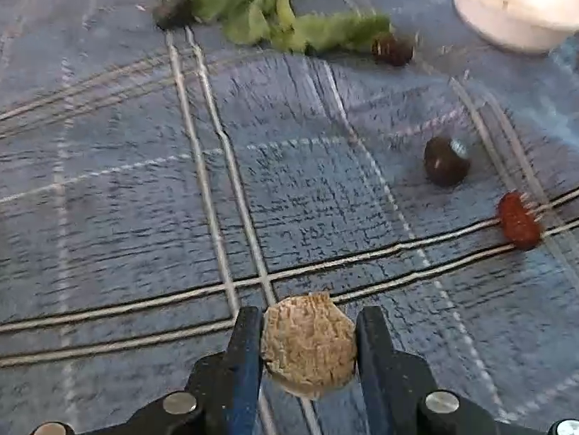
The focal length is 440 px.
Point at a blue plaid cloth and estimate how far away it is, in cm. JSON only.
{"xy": [101, 225], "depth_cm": 18.2}
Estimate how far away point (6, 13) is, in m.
0.33
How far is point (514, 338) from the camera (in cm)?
16.4
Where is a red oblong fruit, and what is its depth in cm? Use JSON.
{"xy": [520, 219], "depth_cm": 18.7}
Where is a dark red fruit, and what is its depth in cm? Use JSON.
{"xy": [393, 49], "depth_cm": 28.2}
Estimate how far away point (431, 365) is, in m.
0.15
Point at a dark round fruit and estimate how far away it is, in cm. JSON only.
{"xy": [446, 161], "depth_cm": 21.0}
